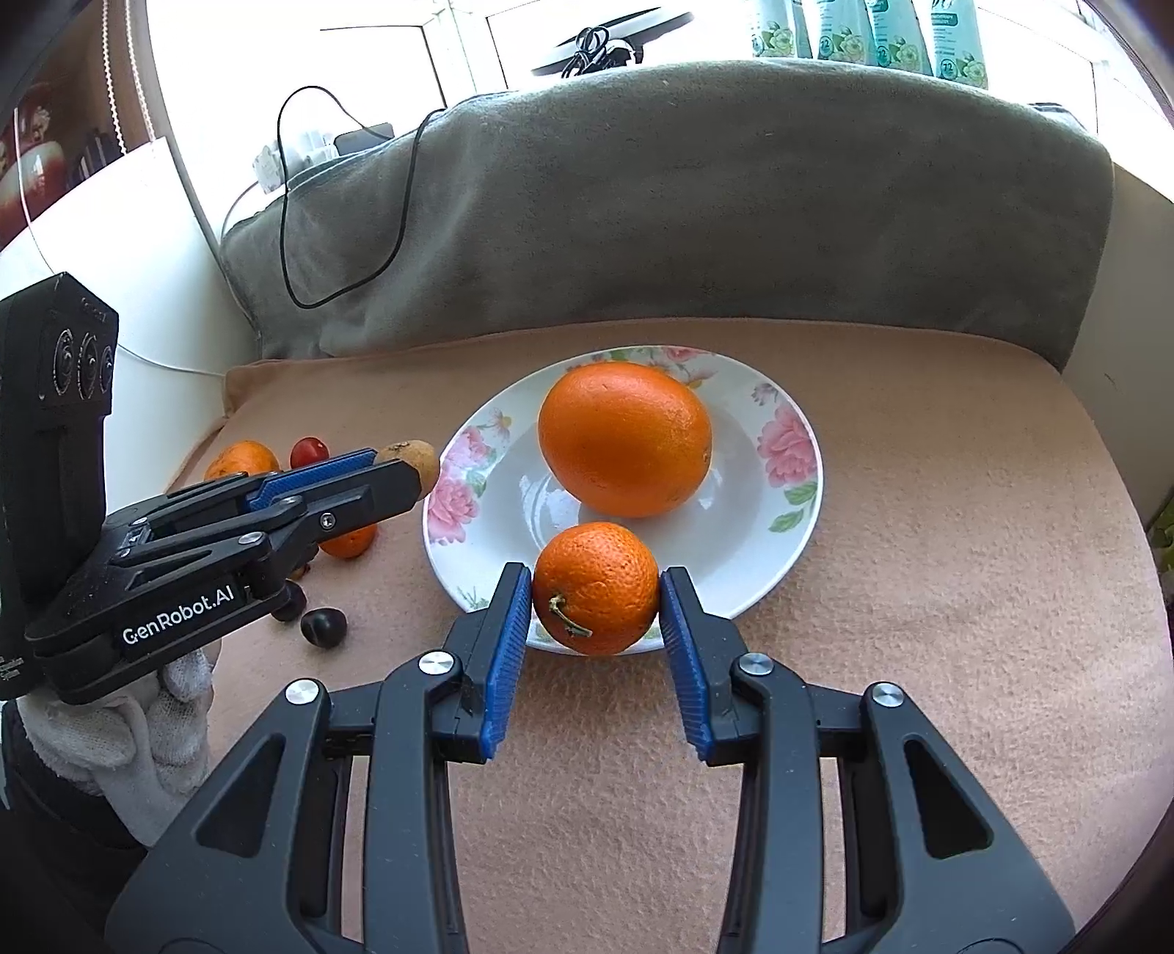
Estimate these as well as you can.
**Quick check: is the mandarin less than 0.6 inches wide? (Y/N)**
N

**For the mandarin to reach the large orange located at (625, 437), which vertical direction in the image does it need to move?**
Up

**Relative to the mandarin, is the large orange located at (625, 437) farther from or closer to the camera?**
Farther

